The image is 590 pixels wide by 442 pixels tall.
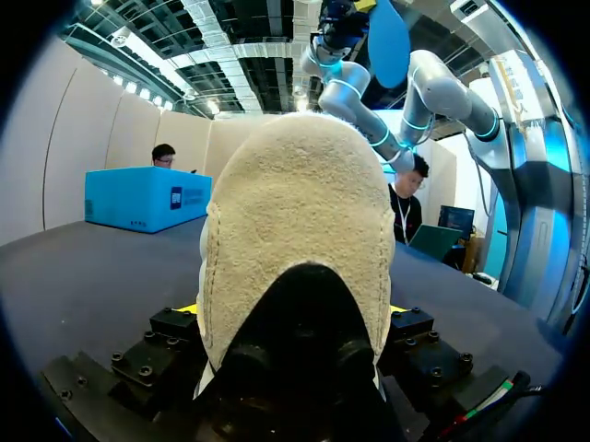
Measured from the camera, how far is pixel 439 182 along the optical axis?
2.068m

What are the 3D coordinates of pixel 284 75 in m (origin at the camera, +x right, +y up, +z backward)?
(-0.272, 4.611, -4.715)

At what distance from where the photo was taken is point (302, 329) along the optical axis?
0.052 m

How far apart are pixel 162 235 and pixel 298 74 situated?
6.247 metres

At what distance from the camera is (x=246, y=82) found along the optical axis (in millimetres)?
4569

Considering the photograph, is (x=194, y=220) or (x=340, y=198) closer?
(x=340, y=198)

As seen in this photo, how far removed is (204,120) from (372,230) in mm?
3057

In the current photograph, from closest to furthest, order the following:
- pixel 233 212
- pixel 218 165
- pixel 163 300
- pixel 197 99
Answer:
1. pixel 233 212
2. pixel 163 300
3. pixel 218 165
4. pixel 197 99

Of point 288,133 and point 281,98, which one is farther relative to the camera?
point 281,98

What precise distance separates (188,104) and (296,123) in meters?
7.937

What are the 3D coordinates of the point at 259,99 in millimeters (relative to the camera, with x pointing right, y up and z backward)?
(-1163, 4332, -5654)

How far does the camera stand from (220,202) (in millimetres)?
62

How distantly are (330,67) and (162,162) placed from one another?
157.6 cm

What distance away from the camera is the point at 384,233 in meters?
0.062

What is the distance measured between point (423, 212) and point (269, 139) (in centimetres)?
271.3

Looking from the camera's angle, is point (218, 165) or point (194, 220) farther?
point (218, 165)

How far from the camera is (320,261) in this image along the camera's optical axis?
0.190 feet

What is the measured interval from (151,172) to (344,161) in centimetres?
40.3

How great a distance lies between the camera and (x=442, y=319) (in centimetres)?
14.1

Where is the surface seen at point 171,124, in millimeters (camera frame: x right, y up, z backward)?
(-1595, 1324, -1947)

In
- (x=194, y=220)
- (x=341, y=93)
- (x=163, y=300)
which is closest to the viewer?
(x=163, y=300)

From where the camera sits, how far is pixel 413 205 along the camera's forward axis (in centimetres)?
117.7

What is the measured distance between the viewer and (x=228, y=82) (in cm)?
479.1
